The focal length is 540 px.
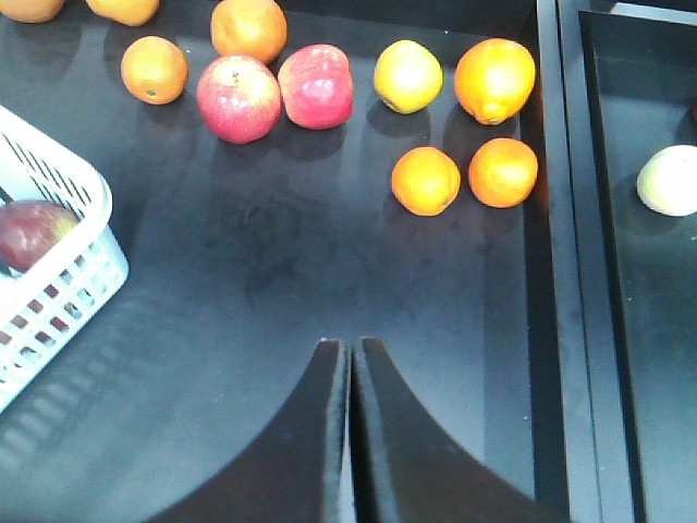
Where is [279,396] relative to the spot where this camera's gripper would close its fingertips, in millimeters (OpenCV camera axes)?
(-69, 115, 396)

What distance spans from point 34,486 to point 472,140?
57.9 centimetres

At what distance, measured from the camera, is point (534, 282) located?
0.566m

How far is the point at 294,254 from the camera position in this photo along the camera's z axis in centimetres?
58.9

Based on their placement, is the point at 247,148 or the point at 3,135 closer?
the point at 3,135

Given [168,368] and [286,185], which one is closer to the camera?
[168,368]

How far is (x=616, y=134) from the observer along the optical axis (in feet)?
2.269

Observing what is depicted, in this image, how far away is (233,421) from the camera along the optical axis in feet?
1.653

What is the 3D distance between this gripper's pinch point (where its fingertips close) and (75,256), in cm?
38.4

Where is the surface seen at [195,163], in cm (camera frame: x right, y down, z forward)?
(-18.4, -9.4, 63.8)

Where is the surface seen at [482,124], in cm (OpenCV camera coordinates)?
(16.5, -15.0, 68.4)

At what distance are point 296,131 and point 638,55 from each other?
0.474 m

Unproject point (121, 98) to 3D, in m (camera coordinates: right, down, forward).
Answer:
(-0.287, -0.181, 0.679)

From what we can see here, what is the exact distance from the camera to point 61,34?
72.6cm

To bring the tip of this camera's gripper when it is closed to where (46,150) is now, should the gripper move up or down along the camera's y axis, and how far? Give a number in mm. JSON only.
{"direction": "up", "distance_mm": 108}

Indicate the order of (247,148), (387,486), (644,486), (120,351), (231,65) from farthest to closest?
(247,148) > (231,65) > (120,351) > (644,486) > (387,486)

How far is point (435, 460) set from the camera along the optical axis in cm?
7.3

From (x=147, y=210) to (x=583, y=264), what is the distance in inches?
18.10

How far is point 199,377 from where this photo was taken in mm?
520

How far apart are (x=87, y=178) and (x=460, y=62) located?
0.445 metres

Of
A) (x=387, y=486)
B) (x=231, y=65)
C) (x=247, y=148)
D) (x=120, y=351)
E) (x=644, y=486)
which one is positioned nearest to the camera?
(x=387, y=486)

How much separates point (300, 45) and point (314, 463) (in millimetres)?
732

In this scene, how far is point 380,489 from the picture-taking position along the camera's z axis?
0.068 metres

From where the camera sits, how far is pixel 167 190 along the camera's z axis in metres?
0.619

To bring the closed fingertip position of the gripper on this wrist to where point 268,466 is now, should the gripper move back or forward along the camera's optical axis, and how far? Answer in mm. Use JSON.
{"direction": "back", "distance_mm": 50}

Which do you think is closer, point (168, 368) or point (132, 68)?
point (168, 368)

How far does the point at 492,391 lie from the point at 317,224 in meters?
0.253
